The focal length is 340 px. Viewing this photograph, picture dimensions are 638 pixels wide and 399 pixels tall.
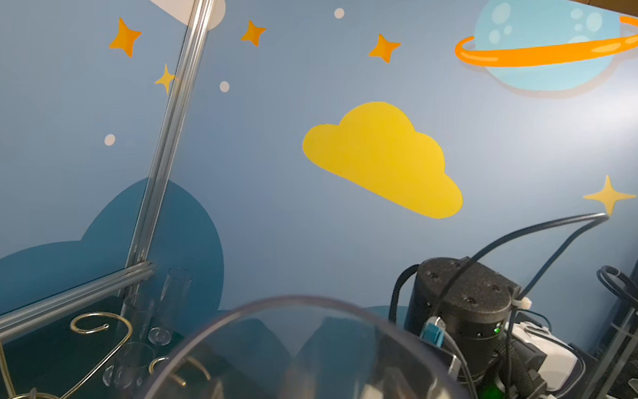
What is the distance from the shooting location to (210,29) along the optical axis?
2.483 feet

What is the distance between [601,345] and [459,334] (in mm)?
624

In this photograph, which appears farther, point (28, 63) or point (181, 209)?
point (181, 209)

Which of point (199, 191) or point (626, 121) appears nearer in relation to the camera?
point (626, 121)

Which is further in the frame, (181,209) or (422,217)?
(181,209)

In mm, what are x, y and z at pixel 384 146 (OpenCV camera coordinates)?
(136, -104, 724)

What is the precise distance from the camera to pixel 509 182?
0.692 metres

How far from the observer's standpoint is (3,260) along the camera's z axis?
21.89 inches

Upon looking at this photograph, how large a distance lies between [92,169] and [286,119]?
1.320ft

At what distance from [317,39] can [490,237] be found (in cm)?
52.1

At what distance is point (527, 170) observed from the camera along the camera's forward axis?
683 mm

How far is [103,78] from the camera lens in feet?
1.911

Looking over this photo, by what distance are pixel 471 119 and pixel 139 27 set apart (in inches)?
25.90

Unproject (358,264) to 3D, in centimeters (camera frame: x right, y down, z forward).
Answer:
(8.5, 13.3, 76.6)

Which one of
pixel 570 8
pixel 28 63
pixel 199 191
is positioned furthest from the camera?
pixel 199 191

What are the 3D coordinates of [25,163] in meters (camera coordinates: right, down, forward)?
(-0.471, -0.055, 0.519)

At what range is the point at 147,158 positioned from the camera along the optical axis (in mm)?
782

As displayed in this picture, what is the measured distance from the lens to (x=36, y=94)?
490mm

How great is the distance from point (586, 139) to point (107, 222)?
0.988m

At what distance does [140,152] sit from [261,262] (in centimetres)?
36.4

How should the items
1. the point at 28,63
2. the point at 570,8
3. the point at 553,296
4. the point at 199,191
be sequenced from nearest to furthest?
the point at 28,63
the point at 570,8
the point at 553,296
the point at 199,191

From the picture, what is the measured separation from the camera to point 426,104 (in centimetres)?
70.0

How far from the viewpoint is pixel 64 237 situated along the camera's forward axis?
0.654 metres
